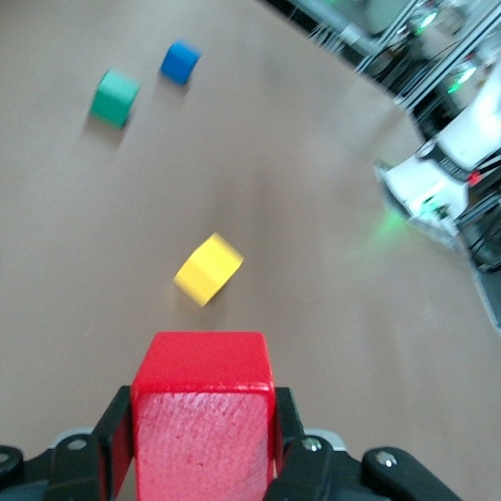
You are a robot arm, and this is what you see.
- Would you mind estimating how wide the green cube @ (118, 89) is?
- 49 mm.
- Do you know how wide the blue cube @ (181, 57) is?
- 49 mm.
- How much length does the blue cube @ (181, 57) have?
- 69 mm.
- What's the depth to the blue cube @ (181, 57)?
- 716 mm.
